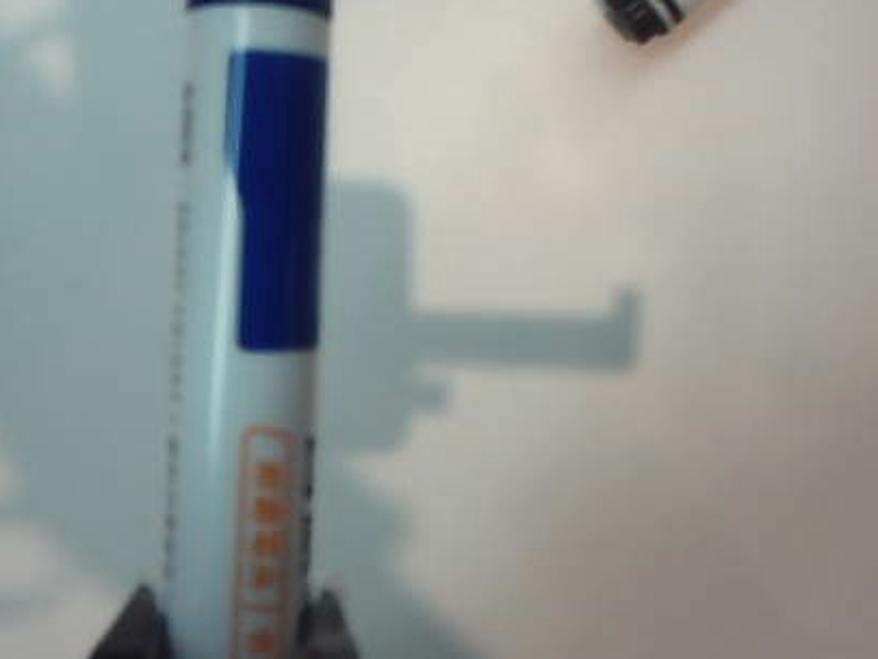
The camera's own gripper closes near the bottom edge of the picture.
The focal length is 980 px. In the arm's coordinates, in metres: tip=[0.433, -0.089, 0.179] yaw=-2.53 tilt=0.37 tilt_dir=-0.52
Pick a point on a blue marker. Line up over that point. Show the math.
Blue marker: at (256, 237)
Where the gripper would land: (230, 633)
Gap right in the picture ≈ 0.004 m
Gap up in the picture ≈ 0.040 m
Picture right, in the arm's axes = (cos(yaw), sin(yaw)) = (cos(-2.53), sin(-2.53)) = (-0.819, -0.574)
Picture up, in the arm's axes = (-sin(yaw), cos(yaw)) = (0.574, -0.819)
Move = gap right × picture right + gap up × picture up = 0.004 × (-0.819, -0.574) + 0.040 × (0.574, -0.819) = (0.020, -0.035) m
Goal = tip + move = (0.433, -0.089) + (0.020, -0.035) = (0.453, -0.124) m
Distance to move = √(0.020² + (-0.035)²) = 0.040 m
Lined up to begin with (within 0.02 m)? 0.040 ≥ 0.02, so no
